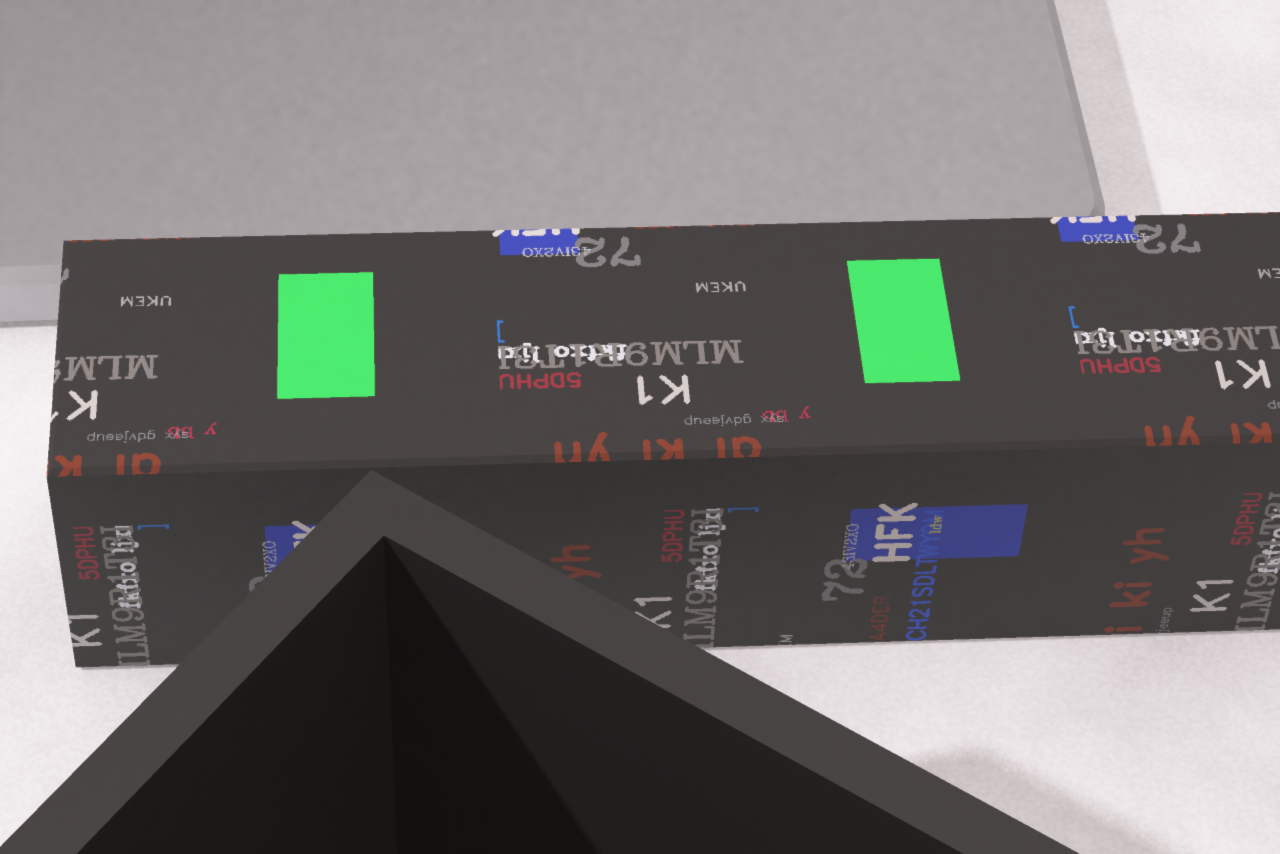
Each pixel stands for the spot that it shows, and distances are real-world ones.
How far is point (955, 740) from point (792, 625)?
0.028 meters

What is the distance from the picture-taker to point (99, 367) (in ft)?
1.506

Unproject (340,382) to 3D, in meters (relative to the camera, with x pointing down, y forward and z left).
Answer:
(-0.006, 0.459, 0.041)

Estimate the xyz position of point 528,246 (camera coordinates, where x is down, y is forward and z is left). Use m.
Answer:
(-0.026, 0.477, 0.016)

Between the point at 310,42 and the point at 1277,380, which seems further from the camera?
the point at 310,42

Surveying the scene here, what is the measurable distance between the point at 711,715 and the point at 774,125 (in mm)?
180

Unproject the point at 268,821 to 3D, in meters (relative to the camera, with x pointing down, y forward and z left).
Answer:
(0.048, 0.406, 0.045)

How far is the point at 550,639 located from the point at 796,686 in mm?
95

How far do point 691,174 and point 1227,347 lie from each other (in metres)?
0.102

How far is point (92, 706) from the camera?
47.3 cm

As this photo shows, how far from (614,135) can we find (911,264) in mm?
78

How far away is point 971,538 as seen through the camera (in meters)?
0.468

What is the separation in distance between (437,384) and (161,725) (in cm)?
9.3

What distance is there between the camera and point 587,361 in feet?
1.518

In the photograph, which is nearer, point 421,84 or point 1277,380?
point 1277,380

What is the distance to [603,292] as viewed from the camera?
0.472m

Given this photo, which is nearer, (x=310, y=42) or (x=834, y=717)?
(x=834, y=717)

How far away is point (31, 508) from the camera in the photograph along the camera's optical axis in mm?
498

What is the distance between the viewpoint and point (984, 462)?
457mm

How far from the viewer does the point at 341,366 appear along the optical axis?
46.1cm

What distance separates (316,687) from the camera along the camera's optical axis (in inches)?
15.79
